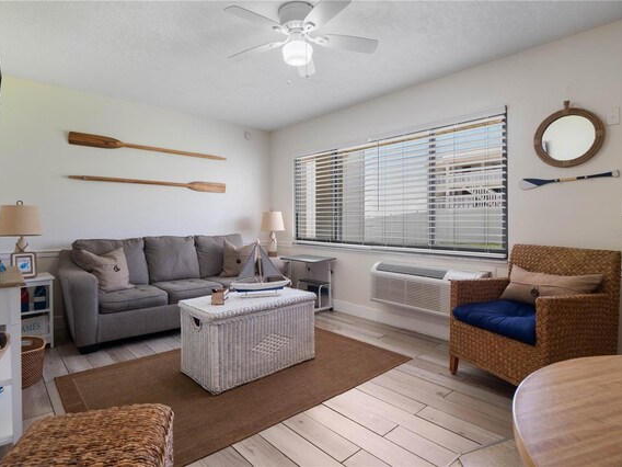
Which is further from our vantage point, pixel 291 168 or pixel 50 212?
pixel 291 168

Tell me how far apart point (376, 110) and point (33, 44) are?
309 centimetres

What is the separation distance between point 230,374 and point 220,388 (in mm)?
102

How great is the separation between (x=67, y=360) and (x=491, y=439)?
9.83 ft

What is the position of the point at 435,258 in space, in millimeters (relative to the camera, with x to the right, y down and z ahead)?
(1178, 235, 3410)

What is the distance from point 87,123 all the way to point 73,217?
0.99 metres

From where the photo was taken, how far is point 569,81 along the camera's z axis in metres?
2.63

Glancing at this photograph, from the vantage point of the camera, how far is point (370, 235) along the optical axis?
4.05m

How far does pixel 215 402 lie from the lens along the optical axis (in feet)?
6.97

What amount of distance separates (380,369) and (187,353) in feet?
4.61

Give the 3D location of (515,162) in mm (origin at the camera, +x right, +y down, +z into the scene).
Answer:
(1636, -568, 2905)

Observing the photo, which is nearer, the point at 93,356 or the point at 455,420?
the point at 455,420

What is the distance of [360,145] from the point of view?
13.5ft

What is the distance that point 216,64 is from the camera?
2.94 m

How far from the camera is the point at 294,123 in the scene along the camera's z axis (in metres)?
4.79

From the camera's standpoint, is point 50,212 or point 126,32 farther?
point 50,212

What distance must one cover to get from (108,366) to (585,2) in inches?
159

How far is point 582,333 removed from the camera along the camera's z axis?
210 cm

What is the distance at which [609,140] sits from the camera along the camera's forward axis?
247cm

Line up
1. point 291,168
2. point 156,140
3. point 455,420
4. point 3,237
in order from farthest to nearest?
point 291,168, point 156,140, point 3,237, point 455,420

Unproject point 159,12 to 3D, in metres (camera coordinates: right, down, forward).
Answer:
(-0.96, -1.40, 2.19)

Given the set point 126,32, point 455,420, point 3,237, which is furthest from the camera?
point 3,237

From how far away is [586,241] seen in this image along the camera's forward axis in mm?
2556
